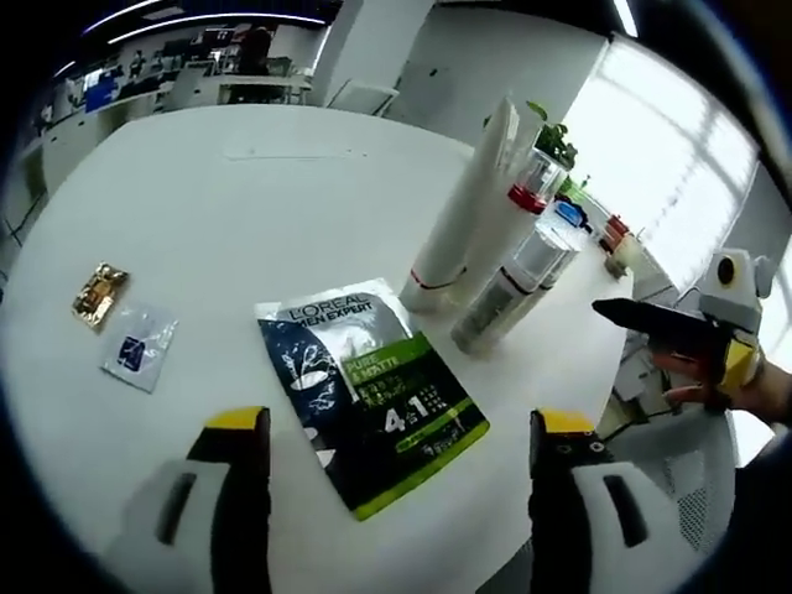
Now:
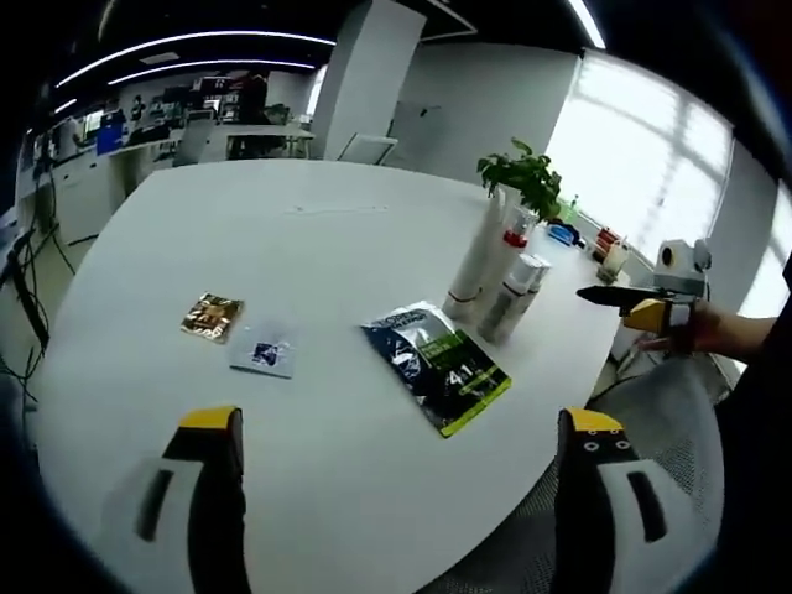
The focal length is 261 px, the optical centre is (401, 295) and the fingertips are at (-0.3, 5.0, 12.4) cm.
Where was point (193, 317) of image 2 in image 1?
[84, 295]
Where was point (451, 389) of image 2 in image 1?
[374, 441]
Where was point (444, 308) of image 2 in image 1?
[403, 295]
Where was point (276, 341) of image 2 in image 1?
[145, 335]
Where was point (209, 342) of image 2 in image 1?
[90, 331]
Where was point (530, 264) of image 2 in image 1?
[551, 243]
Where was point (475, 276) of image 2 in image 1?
[456, 249]
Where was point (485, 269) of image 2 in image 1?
[474, 239]
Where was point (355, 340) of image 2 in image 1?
[250, 342]
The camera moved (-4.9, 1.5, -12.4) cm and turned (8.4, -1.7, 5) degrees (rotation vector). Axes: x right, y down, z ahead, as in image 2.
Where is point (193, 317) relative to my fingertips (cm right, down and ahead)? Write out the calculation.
Match in image 1: (84, 295)
Lens distortion: too large to triangulate
Depth ≈ 22.2 cm
Right of the camera ≈ -23.1 cm
Down from the camera ≈ 2.4 cm
Offset = (right, down, depth) - fingertips = (-23.1, 2.4, 22.2) - (-0.3, 5.0, 12.4) = (-22.8, -2.6, 9.8) cm
Between the fingers? no
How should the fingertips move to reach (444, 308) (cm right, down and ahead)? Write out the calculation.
Match in image 1: (403, 295)
Lens distortion: small
Corrected for the turn = (403, 295) rotated by (-8.4, 1.7, -5) degrees = (412, 333)
Shift in x = 412 - 444 = -32 px
Pixels from centre = 412 - 401 = 11 px
Depth = (focal length * move right - pixels from centre * move ahead) / shift = (261 * (-4.9) - 11 * (-12.4)) / (-32) = (-1278.9 - (-136.4)) / (-32) = -1142.5 / (-32) = 35.7 cm
Right of the camera = (x - centre x) * depth / focal length = (444 - 401) * 35.7 / 261 = 5.9 cm
Down from the camera = (y - centre y) * depth / focal length = (308 - 295) * 35.7 / 261 = 1.8 cm
Offset = (right, down, depth) - fingertips = (5.9, 1.8, 35.7) - (-0.3, 5.0, 12.4) = (6.2, -3.2, 23.3) cm
Between the fingers? no
